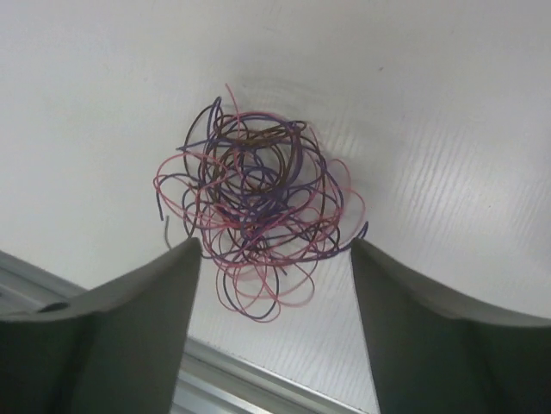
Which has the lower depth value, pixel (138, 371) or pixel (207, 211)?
Pixel (138, 371) is nearer the lens.
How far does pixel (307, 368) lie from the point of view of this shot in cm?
29.8 cm from the camera.
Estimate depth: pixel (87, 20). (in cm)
28.8 cm or so.
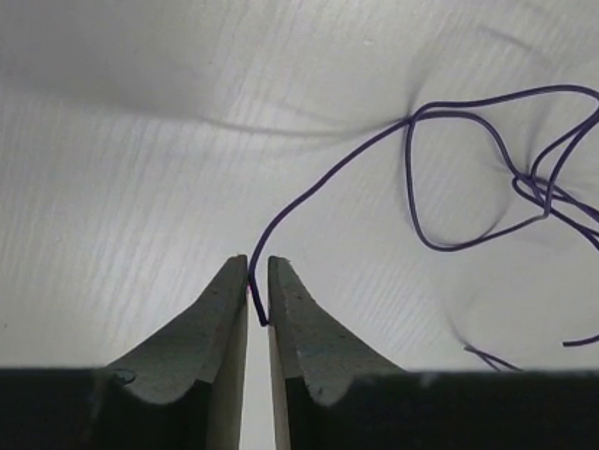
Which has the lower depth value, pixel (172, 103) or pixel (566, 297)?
Pixel (172, 103) is nearer the lens.
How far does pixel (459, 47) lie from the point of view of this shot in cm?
18.2 cm from the camera.
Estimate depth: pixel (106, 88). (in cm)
15.8 cm or so.
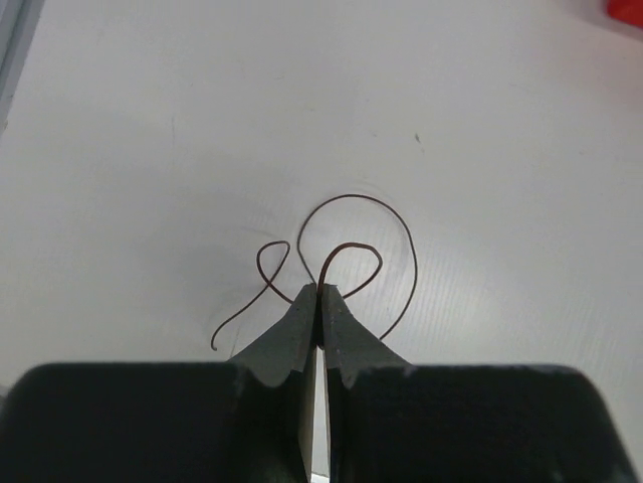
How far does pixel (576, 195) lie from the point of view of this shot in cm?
30.8 cm from the camera.
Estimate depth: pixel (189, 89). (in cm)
29.7 cm or so.
